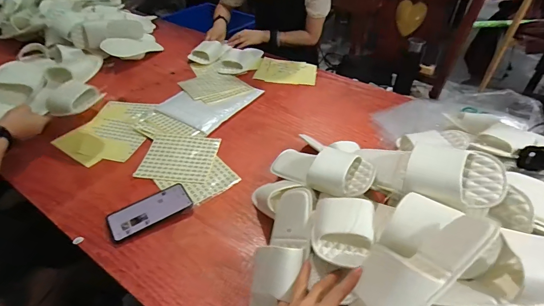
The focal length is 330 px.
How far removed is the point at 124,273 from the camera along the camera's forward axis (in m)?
0.58

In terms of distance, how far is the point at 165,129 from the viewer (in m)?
0.88

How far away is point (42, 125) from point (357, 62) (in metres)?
1.12

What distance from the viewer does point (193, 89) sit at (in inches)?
40.62

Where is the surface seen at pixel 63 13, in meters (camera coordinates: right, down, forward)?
(-0.690, -0.461, 1.089)

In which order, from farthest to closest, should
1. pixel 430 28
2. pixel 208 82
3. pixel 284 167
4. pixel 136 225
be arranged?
1. pixel 430 28
2. pixel 208 82
3. pixel 284 167
4. pixel 136 225

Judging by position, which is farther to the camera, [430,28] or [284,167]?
[430,28]

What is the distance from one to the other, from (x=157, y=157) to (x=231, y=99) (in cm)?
30.6

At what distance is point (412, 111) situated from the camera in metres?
0.91

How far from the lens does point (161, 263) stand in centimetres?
58.7

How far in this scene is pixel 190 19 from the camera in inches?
66.47

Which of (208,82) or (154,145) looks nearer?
(154,145)

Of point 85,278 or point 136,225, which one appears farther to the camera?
point 85,278

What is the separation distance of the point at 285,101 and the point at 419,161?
53.2 centimetres

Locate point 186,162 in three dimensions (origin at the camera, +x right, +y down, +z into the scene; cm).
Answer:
(-20.6, 2.2, 79.7)

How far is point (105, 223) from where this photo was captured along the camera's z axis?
2.126ft

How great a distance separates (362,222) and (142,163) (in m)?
0.53

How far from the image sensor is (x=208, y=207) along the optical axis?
27.27 inches

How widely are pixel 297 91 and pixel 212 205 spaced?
0.51 meters

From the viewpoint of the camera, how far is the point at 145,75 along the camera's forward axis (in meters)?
1.04

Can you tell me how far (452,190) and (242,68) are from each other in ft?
2.65

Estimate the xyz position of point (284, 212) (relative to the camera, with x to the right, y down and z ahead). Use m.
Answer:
(0.022, 0.108, 0.597)

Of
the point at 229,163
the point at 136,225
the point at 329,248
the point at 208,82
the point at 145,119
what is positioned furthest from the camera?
the point at 208,82
